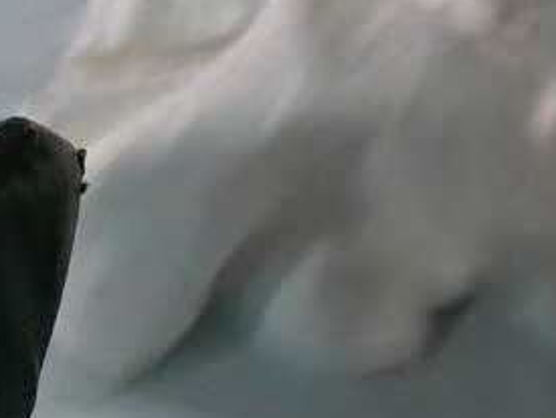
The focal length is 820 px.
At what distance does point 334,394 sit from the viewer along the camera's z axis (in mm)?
203

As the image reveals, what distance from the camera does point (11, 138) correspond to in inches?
3.70

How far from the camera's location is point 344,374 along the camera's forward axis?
0.206m

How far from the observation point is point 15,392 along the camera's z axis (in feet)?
0.273

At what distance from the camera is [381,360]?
0.663 ft

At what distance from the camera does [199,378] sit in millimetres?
212
